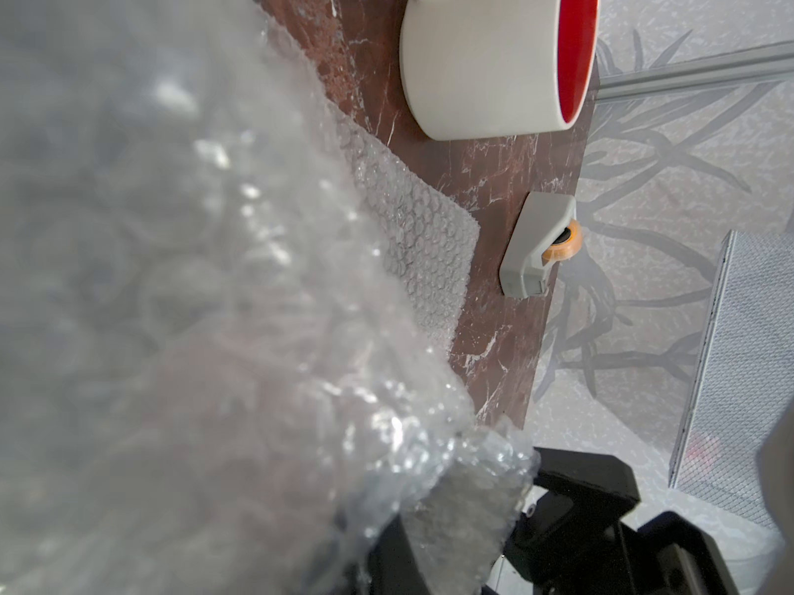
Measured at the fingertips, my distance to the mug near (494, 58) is 174 mm.
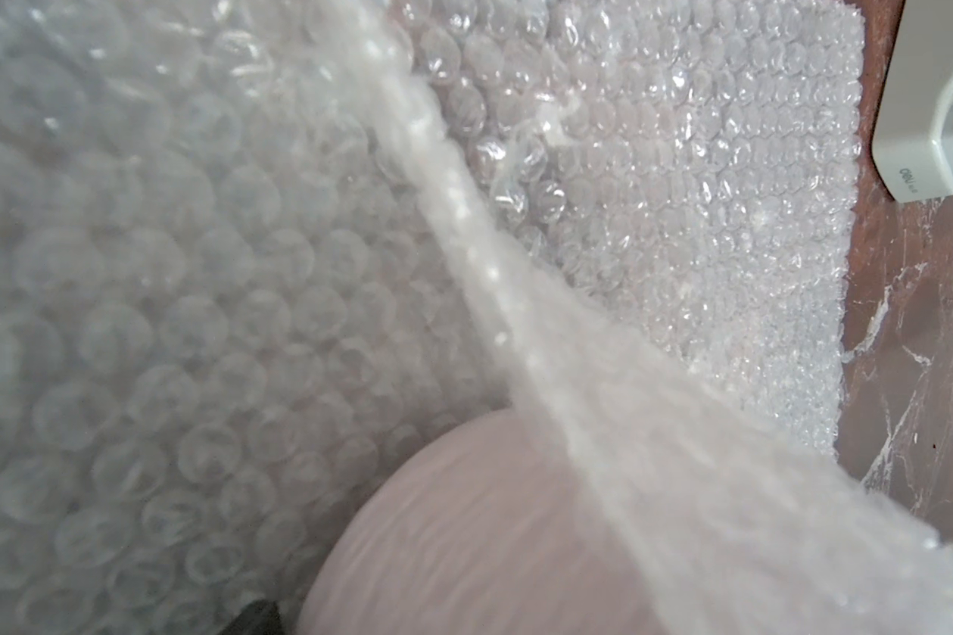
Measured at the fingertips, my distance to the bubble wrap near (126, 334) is 79 mm.
